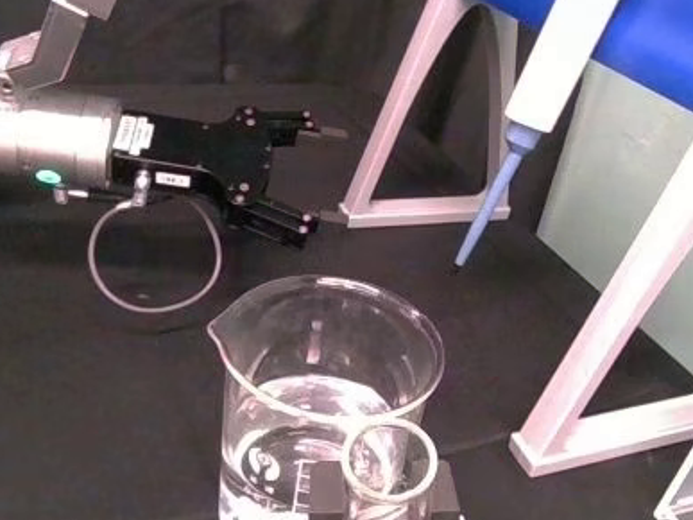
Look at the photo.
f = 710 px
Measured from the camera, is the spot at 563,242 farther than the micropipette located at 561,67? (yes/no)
Yes.
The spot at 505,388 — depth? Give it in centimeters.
48.1 centimeters.
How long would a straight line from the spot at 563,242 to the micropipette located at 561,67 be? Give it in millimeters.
679 millimeters.
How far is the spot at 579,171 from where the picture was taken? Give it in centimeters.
98.1 centimeters.
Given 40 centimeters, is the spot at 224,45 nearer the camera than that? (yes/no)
No.
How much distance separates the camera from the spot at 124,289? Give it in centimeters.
49.4 centimeters.
